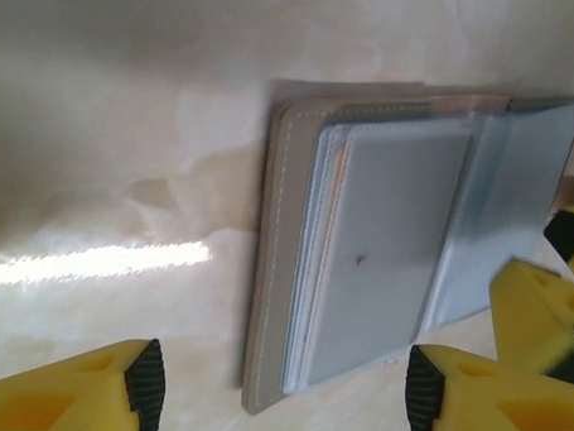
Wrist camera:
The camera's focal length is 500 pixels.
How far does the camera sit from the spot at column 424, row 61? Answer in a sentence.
It's 6.0 inches away.

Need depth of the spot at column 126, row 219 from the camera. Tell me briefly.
Around 4.7 inches.

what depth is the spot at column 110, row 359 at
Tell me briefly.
Roughly 3.2 inches from the viewpoint.

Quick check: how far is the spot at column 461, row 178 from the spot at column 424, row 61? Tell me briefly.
About 1.8 inches, straight-line.

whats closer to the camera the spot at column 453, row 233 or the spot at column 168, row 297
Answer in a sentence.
The spot at column 168, row 297 is nearer.

